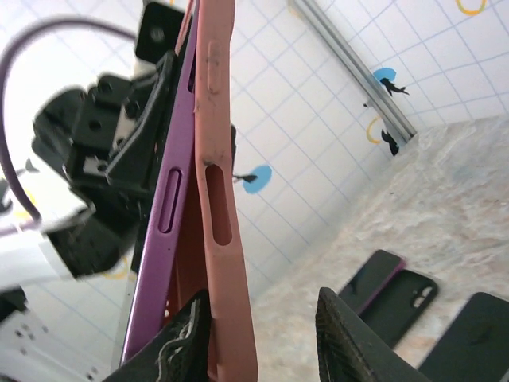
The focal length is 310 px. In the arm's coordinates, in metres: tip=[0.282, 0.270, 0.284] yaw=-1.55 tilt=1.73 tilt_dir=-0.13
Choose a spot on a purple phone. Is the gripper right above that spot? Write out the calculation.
Purple phone: pixel (156, 266)
Going straight down, the gripper lands at: (264, 305)
Error right in the image ≈ -0.011 m
Error up in the image ≈ -0.006 m, after correcting for the viewing angle (in raw pixels, the point is above the landing spot)
Image right, in the arm's axes = (cos(yaw), sin(yaw)) = (cos(-1.55), sin(-1.55)) = (0.021, -1.000)
Image up, in the arm's axes = (-sin(yaw), cos(yaw)) = (1.000, 0.021)
Move = error right × image right + error up × image up = -0.011 × (0.021, -1.000) + (-0.006) × (1.000, 0.021) = (-0.006, 0.011) m
New position = tip + move = (0.282, 0.270) + (-0.006, 0.011) = (0.276, 0.281) m
Length of the move = √((-0.006)² + 0.011²) = 0.013 m
Lined up (within 0.02 m)? 0.013 < 0.02, so yes
